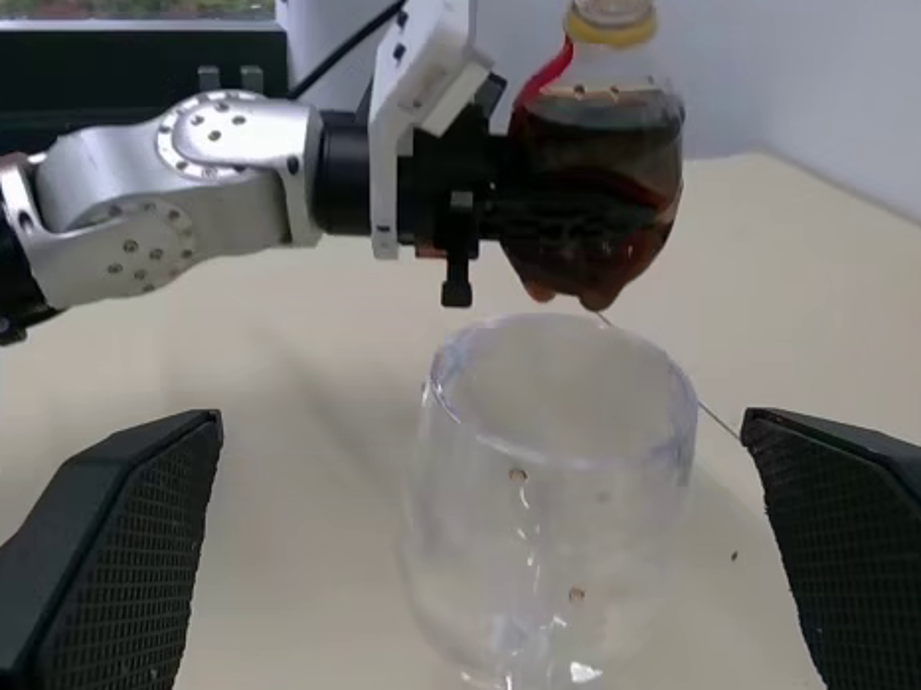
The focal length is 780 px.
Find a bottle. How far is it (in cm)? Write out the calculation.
Position in the image: (599, 117)
Endpoints: (510, 129), (680, 138)
Size in pixels = √((680 − 510)² + (138 − 129)²) = 170 px
Physical size ≈ 6.4 cm
Distance from the camera = focal length × physical size / size in pixels = 780 × 6.4 / 170 = 29.4 cm
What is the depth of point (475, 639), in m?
0.178
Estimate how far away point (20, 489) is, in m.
0.363
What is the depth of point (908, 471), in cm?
7.4
